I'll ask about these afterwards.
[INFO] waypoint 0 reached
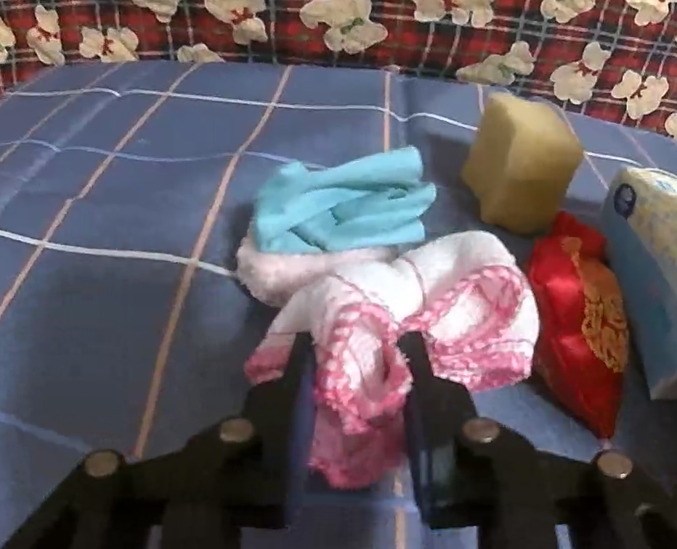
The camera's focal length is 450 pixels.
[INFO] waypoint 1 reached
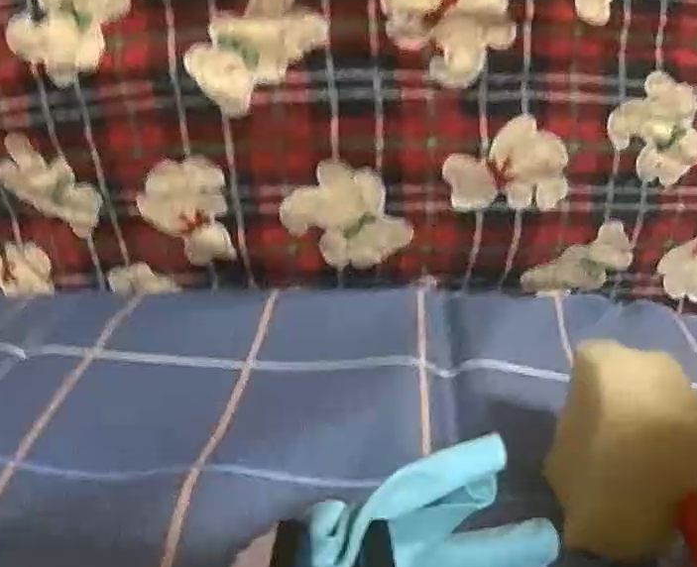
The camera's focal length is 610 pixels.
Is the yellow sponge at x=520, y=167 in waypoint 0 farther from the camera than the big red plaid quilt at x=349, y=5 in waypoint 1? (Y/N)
N

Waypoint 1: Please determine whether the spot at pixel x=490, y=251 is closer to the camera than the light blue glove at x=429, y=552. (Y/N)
N

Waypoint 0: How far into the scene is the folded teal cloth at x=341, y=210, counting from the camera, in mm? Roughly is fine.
Around 168 millimeters

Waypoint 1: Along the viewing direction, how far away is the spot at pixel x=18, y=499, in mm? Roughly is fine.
Around 206 millimeters

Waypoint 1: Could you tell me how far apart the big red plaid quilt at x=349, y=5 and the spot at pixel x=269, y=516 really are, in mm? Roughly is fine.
Around 250 millimeters

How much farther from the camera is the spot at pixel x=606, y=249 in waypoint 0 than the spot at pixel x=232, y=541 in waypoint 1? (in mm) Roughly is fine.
31 millimeters

